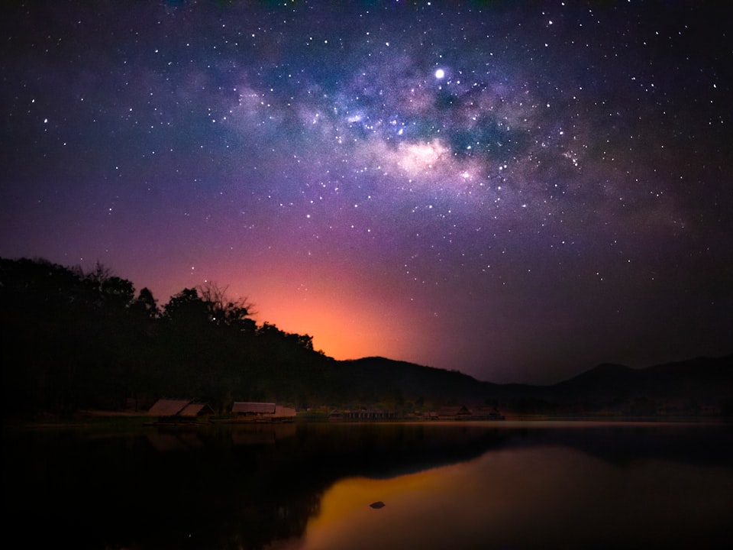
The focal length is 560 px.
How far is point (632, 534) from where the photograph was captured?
1496 centimetres

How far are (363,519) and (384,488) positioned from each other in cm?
546

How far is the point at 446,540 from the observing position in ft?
45.8

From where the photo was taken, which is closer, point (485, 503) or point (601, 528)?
point (601, 528)

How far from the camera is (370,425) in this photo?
75421 millimetres

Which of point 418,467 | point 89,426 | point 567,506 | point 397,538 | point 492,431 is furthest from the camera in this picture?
point 492,431

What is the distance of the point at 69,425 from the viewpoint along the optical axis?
49.7 m

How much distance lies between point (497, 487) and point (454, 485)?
167 cm

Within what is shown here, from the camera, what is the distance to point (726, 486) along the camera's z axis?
77.1 feet

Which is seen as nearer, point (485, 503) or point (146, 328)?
point (485, 503)

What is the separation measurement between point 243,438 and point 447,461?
18.6m

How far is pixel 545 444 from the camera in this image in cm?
4421

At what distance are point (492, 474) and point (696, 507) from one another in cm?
886

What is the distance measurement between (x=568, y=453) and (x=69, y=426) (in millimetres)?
41119

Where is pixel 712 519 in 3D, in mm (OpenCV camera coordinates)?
(10693, 7546, 17360)

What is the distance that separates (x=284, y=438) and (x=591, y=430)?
1670 inches

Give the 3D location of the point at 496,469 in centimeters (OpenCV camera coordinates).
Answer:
(644, 963, 2789)

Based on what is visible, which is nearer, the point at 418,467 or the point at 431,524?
the point at 431,524

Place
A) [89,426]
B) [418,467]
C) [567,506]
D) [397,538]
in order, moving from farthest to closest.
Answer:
[89,426] > [418,467] > [567,506] > [397,538]

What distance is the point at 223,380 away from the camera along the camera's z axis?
78.8 m

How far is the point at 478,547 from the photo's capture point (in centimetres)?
1337

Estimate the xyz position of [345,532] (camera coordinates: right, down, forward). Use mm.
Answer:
(-539, 6604, 14492)

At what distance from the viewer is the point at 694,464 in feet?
101
